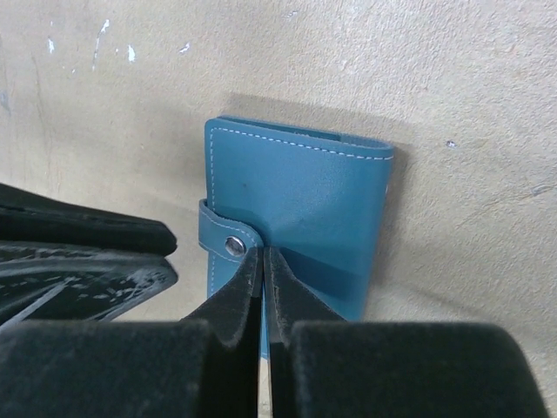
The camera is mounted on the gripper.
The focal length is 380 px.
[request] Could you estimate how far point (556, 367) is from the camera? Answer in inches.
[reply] Approximately 5.0in.
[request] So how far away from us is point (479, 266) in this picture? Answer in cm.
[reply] The depth is 12.9cm.
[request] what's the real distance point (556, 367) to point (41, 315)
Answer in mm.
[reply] Approximately 175mm.
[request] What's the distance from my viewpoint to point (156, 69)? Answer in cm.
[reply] Estimated at 17.9cm.
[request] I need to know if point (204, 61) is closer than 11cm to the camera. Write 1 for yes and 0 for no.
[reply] 0
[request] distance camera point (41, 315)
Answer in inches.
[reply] About 4.9in.
